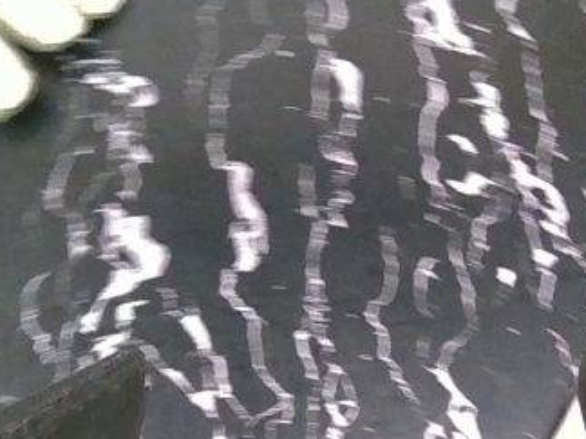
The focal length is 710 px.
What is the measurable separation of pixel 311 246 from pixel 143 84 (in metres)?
0.112

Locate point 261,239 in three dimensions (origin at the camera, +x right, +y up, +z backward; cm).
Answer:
(-1.4, -1.0, -33.3)

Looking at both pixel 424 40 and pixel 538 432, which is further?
pixel 424 40

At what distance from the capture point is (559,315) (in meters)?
0.323

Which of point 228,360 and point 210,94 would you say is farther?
point 210,94

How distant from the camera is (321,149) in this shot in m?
0.344

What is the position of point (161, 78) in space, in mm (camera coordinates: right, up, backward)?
(-62, 67, -353)

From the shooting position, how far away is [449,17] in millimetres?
362

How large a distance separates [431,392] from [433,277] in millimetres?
54

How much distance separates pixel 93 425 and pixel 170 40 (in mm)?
265

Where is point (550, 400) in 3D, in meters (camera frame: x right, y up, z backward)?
(0.119, -0.084, -0.313)

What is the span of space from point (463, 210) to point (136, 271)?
155mm

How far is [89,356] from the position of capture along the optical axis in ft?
1.049

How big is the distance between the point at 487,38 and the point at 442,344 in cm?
15.7

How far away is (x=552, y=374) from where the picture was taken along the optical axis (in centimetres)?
31.6

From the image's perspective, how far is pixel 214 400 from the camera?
315 millimetres

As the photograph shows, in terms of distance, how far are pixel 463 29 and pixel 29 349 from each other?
0.257 meters

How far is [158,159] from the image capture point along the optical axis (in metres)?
0.343

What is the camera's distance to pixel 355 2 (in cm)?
36.4

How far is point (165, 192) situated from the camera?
339 millimetres

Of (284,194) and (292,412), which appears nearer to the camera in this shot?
(292,412)
